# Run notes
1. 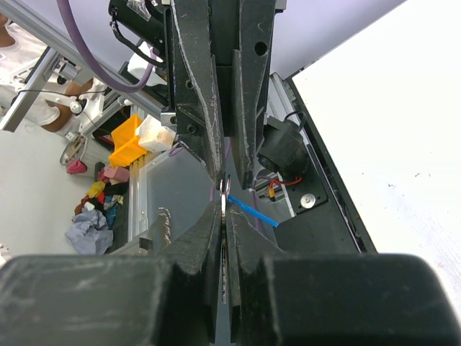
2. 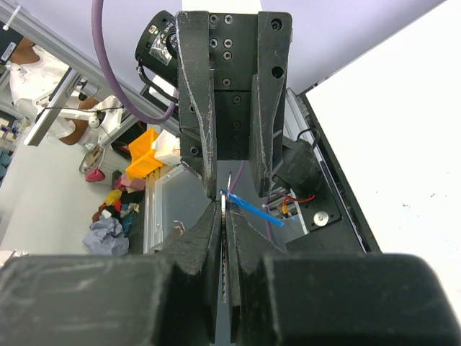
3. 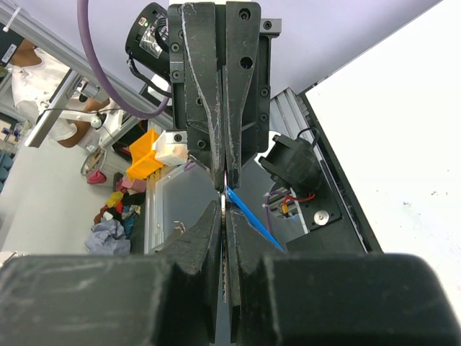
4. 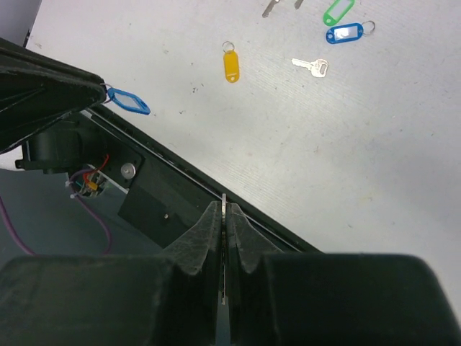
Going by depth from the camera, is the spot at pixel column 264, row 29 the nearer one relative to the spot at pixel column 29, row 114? no
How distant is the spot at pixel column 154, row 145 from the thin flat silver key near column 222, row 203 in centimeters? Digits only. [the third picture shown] 79.2
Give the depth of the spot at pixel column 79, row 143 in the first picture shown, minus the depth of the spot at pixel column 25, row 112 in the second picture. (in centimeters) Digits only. 124.3
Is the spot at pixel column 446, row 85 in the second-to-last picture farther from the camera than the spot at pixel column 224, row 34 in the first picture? yes
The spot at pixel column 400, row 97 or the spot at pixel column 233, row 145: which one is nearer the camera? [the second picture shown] spot at pixel column 233, row 145
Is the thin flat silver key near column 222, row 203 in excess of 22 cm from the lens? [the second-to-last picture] no
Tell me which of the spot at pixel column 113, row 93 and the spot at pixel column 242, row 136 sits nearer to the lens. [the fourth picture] spot at pixel column 113, row 93
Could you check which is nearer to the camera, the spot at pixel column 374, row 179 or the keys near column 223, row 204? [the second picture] keys near column 223, row 204
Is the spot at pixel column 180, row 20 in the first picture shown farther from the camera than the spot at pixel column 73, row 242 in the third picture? no
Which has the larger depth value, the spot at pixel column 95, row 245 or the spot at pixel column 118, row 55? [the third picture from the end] spot at pixel column 95, row 245
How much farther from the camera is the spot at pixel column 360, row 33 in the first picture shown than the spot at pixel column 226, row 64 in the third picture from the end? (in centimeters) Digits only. 44.3
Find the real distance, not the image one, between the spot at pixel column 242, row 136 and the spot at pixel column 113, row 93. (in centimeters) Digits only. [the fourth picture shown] 26.4
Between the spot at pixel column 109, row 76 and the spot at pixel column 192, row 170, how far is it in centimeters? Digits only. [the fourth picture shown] 23.0
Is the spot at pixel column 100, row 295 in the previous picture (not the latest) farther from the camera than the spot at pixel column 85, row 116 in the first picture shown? no
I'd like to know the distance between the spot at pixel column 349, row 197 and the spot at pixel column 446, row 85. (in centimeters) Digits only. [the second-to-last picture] 25.8
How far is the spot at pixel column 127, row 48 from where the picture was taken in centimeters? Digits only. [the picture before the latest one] 26.6
